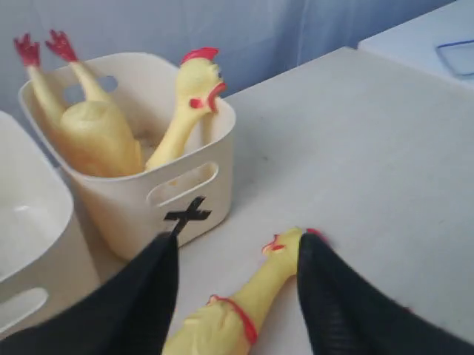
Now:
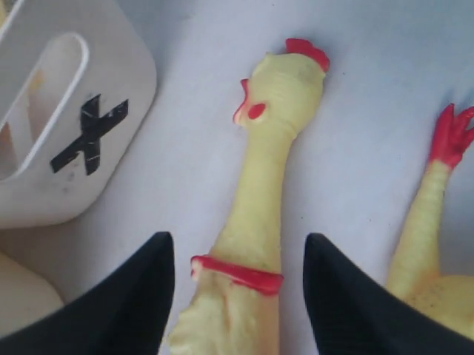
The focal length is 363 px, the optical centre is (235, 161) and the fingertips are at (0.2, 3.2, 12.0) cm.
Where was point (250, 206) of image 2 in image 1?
[256, 287]
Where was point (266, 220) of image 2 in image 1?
[262, 298]
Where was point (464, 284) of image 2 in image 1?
out of view
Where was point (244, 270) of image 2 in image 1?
[240, 309]
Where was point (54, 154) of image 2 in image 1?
[171, 209]
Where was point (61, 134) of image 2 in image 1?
[180, 202]
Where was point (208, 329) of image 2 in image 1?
[211, 319]
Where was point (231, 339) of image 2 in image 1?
[220, 332]
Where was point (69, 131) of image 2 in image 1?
[183, 204]
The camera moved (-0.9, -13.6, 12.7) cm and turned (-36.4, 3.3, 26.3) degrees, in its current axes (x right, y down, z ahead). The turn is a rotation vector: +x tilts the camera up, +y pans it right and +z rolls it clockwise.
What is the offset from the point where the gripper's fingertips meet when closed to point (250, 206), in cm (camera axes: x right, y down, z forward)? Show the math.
Same point in image 1: (256, 287)
Lens distortion: small
Corrected for the turn = (256, 287) rotated by (36.4, -3.3, -26.3) degrees = (235, 39)
Shift in y = 39 - 206 = -167 px
Pixels from centre = 39 - 161 = -122 px
Depth = (focal length * move down - pixels from centre * move ahead) / shift = (363 * (-13.6) - (-122) * 12.7) / (-167) = (-4936.8 - (-1549.4)) / (-167) = -3387.4 / (-167) = 20.3 cm
Right of the camera = (x - centre x) * depth / focal length = (250 - 235) * 20.3 / 363 = 0.8 cm
Down from the camera = (y - centre y) * depth / focal length = (206 - 161) * 20.3 / 363 = 2.5 cm
From the fingertips = (right, down, depth) - fingertips = (0.8, 2.5, 20.3) - (0.2, 3.2, 12.0) = (0.6, -0.7, 8.3) cm
Between the fingers? no
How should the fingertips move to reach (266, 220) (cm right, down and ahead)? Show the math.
Same point in image 1: (262, 298)
Lens distortion: small
Corrected for the turn = (262, 298) rotated by (36.4, -3.3, -26.3) degrees = (244, 46)
Shift in y = 46 - 220 = -174 px
Pixels from centre = 46 - 161 = -115 px
Depth = (focal length * move down - pixels from centre * move ahead) / shift = (363 * (-13.6) - (-115) * 12.7) / (-174) = (-4936.8 - (-1460.5)) / (-174) = -3476.3 / (-174) = 20.0 cm
Right of the camera = (x - centre x) * depth / focal length = (266 - 235) * 20.0 / 363 = 1.7 cm
Down from the camera = (y - centre y) * depth / focal length = (220 - 161) * 20.0 / 363 = 3.3 cm
From the fingertips = (right, down, depth) - fingertips = (1.7, 3.3, 20.0) - (0.2, 3.2, 12.0) = (1.5, 0.1, 8.0) cm
Between the fingers? no
